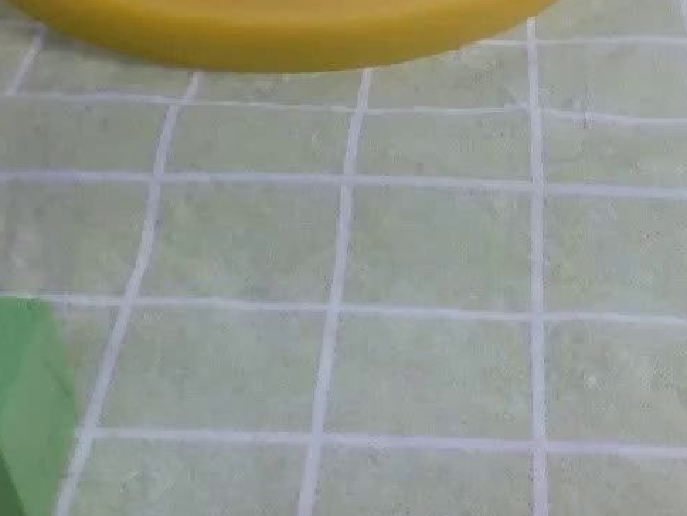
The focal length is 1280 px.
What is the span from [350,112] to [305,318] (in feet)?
0.274

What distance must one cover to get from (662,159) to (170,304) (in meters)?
0.140

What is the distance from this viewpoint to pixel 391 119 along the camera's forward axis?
367 mm

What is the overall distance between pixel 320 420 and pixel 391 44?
0.142 meters

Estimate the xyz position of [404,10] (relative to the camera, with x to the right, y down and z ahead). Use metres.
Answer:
(0.018, -0.073, 0.381)

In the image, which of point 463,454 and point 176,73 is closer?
point 463,454

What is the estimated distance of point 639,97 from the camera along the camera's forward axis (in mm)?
374

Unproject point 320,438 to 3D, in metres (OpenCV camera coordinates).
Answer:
(-0.005, 0.040, 0.281)

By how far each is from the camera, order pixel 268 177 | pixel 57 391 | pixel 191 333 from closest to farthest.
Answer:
pixel 57 391, pixel 191 333, pixel 268 177

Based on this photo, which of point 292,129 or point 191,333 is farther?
point 292,129

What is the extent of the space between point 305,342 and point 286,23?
0.114 meters

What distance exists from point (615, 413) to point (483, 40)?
0.154m

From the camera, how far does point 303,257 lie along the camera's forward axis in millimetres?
325

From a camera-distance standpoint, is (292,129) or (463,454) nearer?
(463,454)

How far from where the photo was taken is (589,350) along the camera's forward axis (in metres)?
0.298

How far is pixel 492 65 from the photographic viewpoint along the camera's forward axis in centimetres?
38.7

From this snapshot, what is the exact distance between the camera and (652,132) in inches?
14.20

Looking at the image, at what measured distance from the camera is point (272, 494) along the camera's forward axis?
0.270 metres

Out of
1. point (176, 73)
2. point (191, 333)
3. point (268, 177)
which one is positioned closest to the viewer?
point (191, 333)

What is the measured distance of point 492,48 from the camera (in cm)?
39.5

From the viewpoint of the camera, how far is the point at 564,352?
29.7 cm

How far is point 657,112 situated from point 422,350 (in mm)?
118

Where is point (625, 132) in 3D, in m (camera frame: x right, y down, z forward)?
(0.080, -0.036, 0.361)
